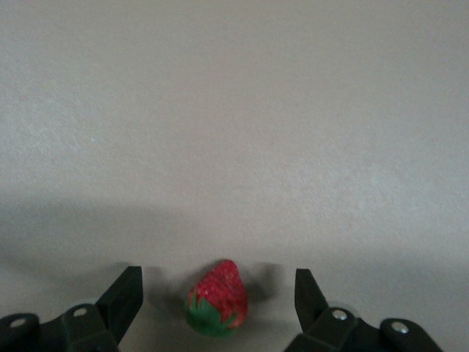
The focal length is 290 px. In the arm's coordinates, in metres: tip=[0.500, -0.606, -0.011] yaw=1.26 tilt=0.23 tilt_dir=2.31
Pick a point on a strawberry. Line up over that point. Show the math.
Strawberry: at (217, 301)
Spot straight below the gripper: (218, 286)
Error right in the image ~ -0.002 m
Error up in the image ~ -0.001 m
Image right, in the arm's axes = (cos(yaw), sin(yaw)) = (cos(1.26), sin(1.26)) = (0.306, 0.952)
Image up, in the arm's axes = (-sin(yaw), cos(yaw)) = (-0.952, 0.306)
Move = error right * image right + error up * image up = -0.002 * (0.306, 0.952) + (-0.001) * (-0.952, 0.306) = (0.000, -0.002) m
New position = tip + move = (0.500, -0.606) + (0.000, -0.002) = (0.500, -0.608) m
Length of the move = sqrt(0.000**2 + (-0.002)**2) = 0.002 m
Lined up before the move (within 0.02 m)? 0.002 < 0.02, so yes
